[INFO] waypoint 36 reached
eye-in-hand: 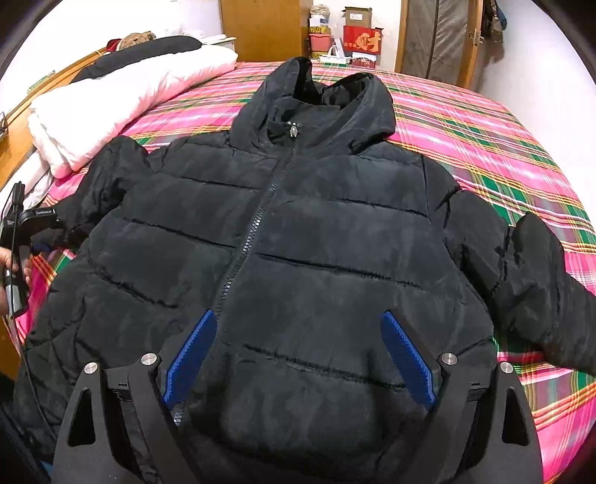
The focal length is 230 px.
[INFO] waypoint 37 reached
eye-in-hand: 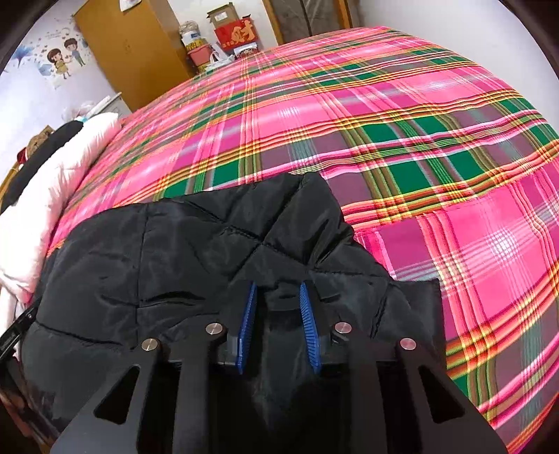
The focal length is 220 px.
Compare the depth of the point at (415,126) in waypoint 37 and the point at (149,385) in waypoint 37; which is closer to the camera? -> the point at (149,385) in waypoint 37
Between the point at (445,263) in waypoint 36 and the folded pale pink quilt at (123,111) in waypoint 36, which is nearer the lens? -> the point at (445,263) in waypoint 36
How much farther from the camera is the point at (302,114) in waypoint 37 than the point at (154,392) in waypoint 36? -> 8.9 inches
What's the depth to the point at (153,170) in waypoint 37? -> about 13.0 inches
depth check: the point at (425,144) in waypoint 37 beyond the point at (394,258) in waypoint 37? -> yep
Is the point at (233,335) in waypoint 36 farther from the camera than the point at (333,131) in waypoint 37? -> nope
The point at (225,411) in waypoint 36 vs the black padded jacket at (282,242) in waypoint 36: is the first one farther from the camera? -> nope
